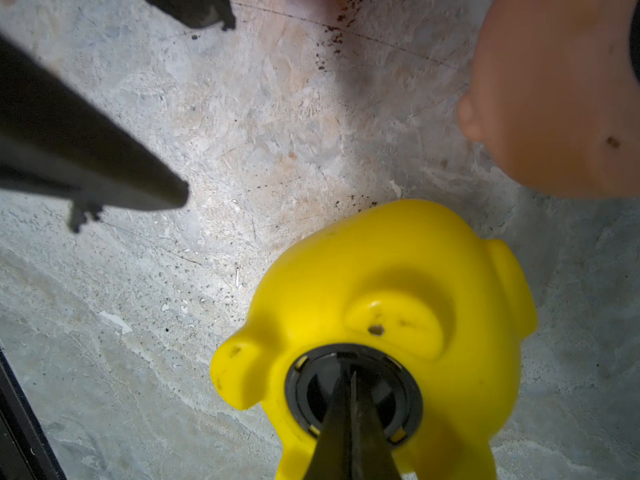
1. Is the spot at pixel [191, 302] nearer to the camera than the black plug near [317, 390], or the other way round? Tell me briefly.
Going with the black plug near [317, 390].
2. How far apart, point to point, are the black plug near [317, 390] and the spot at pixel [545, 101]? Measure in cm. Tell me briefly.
Roughly 12.1 centimetres in a straight line.
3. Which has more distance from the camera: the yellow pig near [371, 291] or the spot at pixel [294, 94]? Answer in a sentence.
The spot at pixel [294, 94] is deeper.
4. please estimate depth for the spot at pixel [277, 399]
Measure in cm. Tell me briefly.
9.8 centimetres from the camera.
